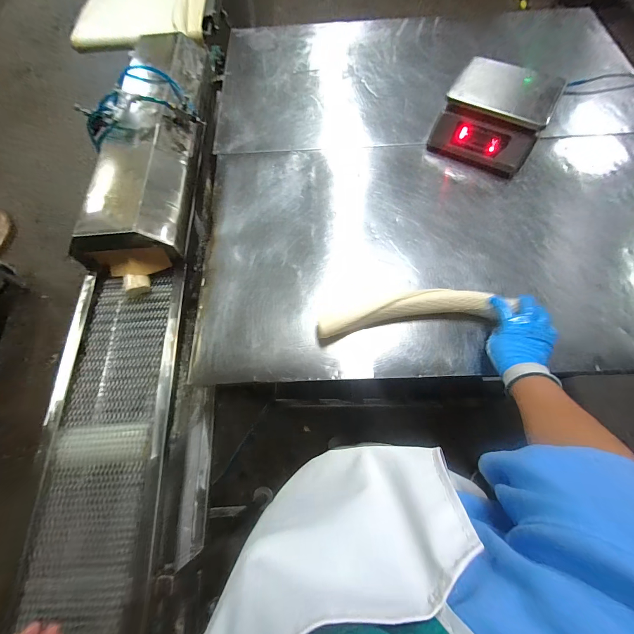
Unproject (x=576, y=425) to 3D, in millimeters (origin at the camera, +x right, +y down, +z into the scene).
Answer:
(305, 128, 349)

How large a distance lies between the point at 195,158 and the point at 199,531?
81.9 centimetres

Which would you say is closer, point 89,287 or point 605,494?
point 605,494

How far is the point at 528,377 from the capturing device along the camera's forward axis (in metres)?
0.424

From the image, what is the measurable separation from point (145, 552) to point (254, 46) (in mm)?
1297

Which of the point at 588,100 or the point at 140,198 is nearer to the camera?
the point at 140,198

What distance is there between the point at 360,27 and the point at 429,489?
4.268ft

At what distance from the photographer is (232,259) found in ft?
2.146

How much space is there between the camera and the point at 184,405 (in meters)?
0.705

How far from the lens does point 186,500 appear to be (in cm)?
62.4

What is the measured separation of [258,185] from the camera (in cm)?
72.3

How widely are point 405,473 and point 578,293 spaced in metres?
0.576

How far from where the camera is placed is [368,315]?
1.813 feet

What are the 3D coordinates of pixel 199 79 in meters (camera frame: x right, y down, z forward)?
(-0.298, -0.605, 0.756)

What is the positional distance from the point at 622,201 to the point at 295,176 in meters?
0.735

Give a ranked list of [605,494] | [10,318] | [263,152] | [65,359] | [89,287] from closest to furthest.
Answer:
[605,494] < [65,359] < [89,287] < [263,152] < [10,318]

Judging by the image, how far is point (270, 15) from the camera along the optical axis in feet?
6.282

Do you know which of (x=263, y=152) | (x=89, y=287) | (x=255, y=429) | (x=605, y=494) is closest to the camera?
(x=605, y=494)

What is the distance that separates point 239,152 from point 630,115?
3.379 feet

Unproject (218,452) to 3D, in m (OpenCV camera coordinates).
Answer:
(-0.401, 0.553, 1.215)

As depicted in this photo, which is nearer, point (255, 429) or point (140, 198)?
point (140, 198)

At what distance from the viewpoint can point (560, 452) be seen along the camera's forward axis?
0.934 ft

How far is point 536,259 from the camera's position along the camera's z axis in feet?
2.012
